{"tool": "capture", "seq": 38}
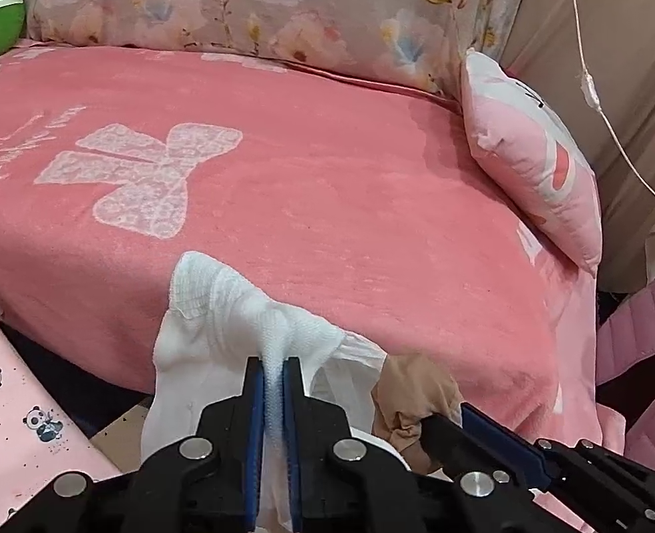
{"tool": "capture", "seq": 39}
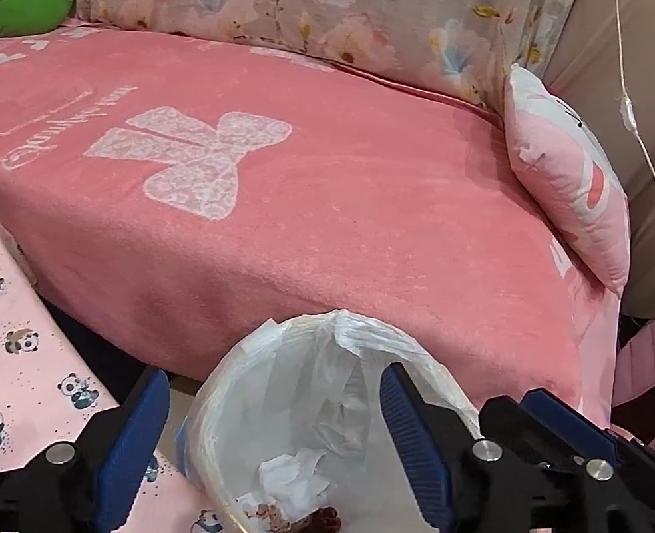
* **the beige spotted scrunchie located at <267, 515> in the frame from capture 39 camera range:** 39.8 centimetres
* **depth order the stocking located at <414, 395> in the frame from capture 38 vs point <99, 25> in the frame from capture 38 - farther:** point <99, 25> in the frame from capture 38
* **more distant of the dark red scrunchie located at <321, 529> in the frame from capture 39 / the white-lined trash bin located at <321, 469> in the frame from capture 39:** the white-lined trash bin
